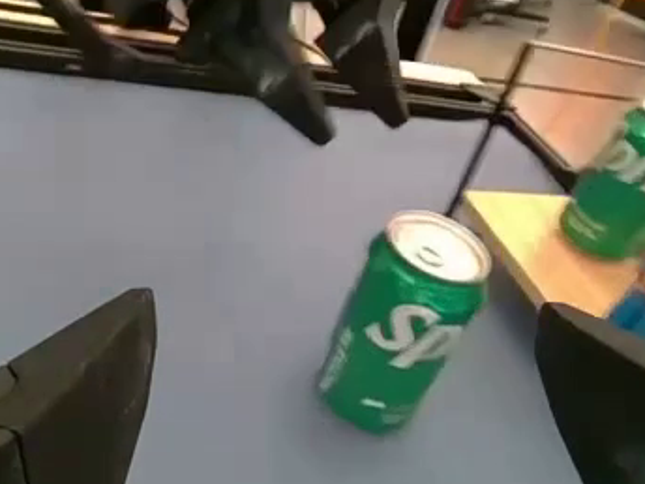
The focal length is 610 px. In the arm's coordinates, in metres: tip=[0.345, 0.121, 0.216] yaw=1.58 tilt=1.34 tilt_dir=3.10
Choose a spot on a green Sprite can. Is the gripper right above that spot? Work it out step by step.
Green Sprite can: at (417, 297)
Going straight down, the gripper lands: below the picture
Gap right in the picture ≈ 0.065 m
Gap up in the picture ≈ 0.141 m
Picture right, in the arm's axes = (cos(yaw), sin(yaw)) = (cos(1.58), sin(1.58)) = (-0.009, 1.000)
Picture up, in the arm's axes = (-sin(yaw), cos(yaw)) = (-1.000, -0.009)
Move = gap right × picture right + gap up × picture up = 0.065 × (-0.009, 1.000) + 0.141 × (-1.000, -0.009) = (-0.142, 0.064) m
Target = tip + move = (0.345, 0.121) + (-0.142, 0.064) = (0.203, 0.185) m
Length of the move = √((-0.142)² + 0.064²) = 0.156 m
Lined up (within 0.02 m)? 0.156 ≥ 0.02, so no
